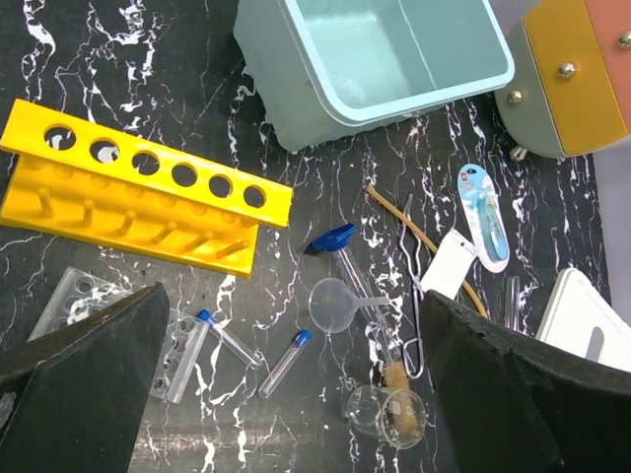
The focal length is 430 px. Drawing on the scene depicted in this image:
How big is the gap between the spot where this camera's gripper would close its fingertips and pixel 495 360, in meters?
0.074

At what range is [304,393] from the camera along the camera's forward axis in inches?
18.18

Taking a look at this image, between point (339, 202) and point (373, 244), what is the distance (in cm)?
7.0

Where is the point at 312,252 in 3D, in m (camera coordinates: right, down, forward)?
(-0.005, 0.019, 0.501)

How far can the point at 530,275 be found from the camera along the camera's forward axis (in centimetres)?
68.8

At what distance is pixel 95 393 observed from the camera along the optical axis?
93 mm

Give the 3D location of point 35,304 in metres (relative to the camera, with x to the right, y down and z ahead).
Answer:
(-0.243, 0.059, 0.357)

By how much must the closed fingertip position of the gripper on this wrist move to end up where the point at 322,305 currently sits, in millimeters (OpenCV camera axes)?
(17, 61, 345)

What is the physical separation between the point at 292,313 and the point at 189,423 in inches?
5.97

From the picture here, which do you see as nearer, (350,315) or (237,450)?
(237,450)

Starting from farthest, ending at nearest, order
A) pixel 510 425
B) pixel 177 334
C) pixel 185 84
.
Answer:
pixel 185 84 → pixel 177 334 → pixel 510 425

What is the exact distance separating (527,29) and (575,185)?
31.3 cm

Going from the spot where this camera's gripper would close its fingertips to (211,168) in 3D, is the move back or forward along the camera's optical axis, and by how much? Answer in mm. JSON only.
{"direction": "forward", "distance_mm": 213}

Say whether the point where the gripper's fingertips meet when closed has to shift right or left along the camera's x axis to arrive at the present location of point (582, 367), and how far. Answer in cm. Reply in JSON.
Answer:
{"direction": "right", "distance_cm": 5.8}

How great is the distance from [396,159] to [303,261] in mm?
212

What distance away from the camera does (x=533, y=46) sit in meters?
0.636

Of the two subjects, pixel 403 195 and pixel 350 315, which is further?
pixel 403 195

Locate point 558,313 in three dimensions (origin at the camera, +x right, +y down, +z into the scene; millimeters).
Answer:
(386, 123, 689)

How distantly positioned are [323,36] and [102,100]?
0.299m

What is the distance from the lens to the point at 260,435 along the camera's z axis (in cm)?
43.0

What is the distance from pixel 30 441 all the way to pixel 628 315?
94.5cm

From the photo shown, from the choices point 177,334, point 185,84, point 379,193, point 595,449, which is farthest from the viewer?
point 379,193

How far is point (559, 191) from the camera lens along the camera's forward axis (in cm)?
77.3

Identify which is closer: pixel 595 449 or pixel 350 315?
pixel 595 449

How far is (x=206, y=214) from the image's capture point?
0.432 m

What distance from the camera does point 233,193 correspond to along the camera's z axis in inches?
14.49

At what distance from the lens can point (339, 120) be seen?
379mm
